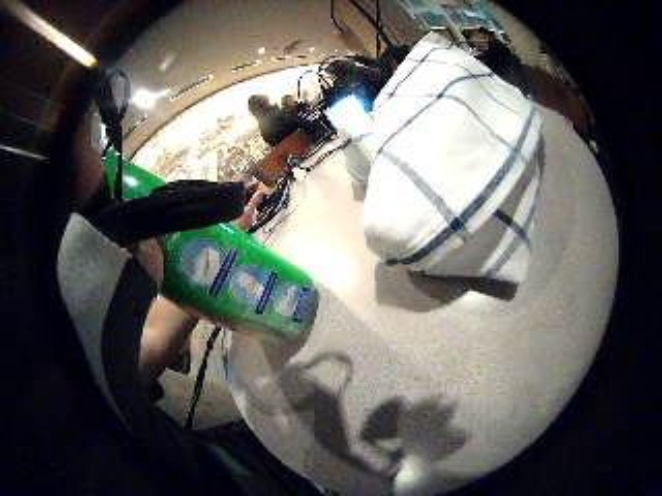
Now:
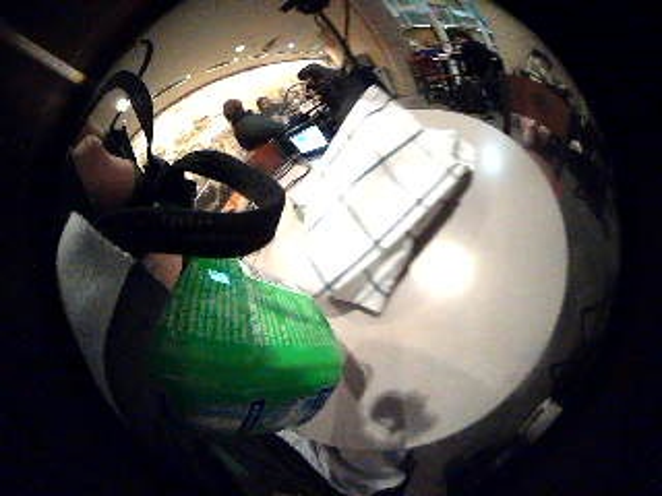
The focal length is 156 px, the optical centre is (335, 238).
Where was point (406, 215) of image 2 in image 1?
[512, 144]
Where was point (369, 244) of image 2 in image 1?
[480, 176]
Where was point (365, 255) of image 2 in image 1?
[479, 191]
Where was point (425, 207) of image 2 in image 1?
[525, 139]
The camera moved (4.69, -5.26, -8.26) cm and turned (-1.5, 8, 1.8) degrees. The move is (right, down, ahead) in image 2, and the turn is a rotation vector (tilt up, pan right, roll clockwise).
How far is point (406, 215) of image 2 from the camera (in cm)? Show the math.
Match in image 1: (512, 144)
Lens distortion: too large to triangulate
Estimated depth ≈ 15.7 cm
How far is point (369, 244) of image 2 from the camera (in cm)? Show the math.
Match in image 1: (480, 176)
Lens distortion: too large to triangulate
Estimated depth ≈ 16.7 cm
